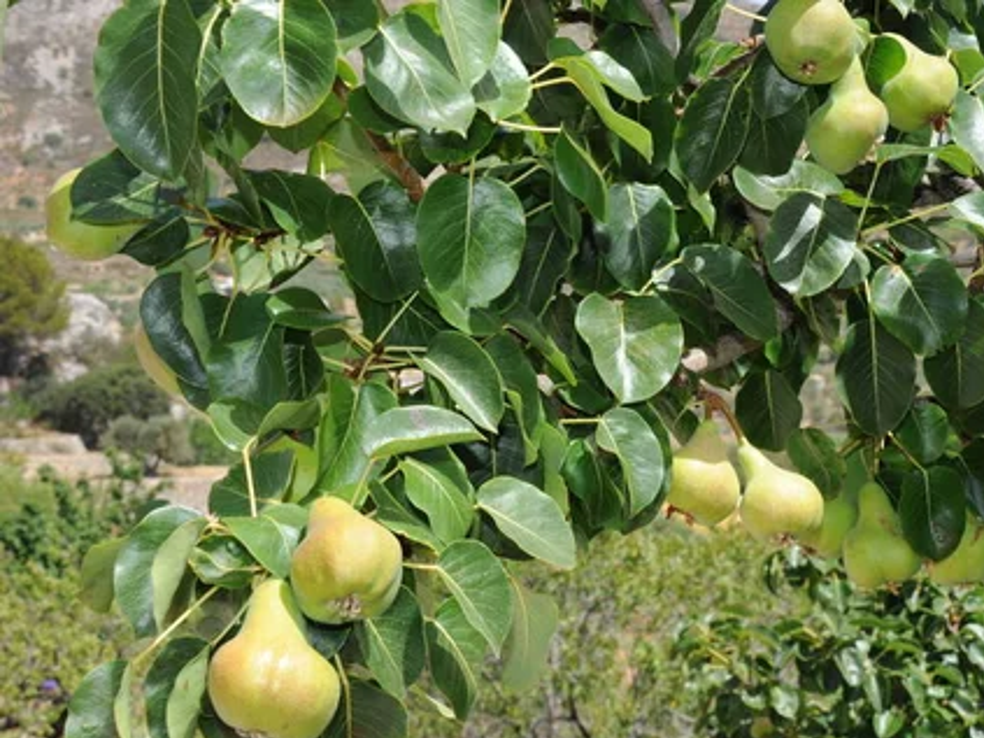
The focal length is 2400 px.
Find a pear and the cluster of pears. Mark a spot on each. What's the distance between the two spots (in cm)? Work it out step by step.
Pear: at (273, 673), depth ≈ 129.3 cm
Cluster of pears: at (277, 627), depth ≈ 130.5 cm
Difference in the image plane ≈ 2.4 cm
Depth difference = 130.5 − 129.3 = 1.2 cm
Distance = √(difference in the image plane² + depth difference²) = √(2.4² + 1.2²) = 2.7 cm
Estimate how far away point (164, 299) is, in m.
1.483
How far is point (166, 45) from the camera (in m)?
1.282
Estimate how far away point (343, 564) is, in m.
1.272
